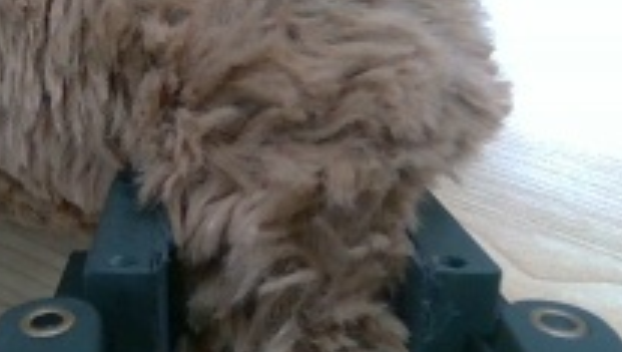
Operator: Taking 100 millimeters as the threshold, is the spot at pixel (506,55) beyond it from the camera? (Y/N)
Robot: Y
Operator: Using depth, how far is the spot at pixel (482,182) from the spot at pixel (292,326)?
Robot: 134 millimeters
Operator: What's the straight distance from the spot at pixel (506,55) over to the spot at pixel (605,287)?
Robot: 94 millimeters
Operator: I'd like the distance from the camera to the spot at pixel (617,251).
Robot: 185 millimeters
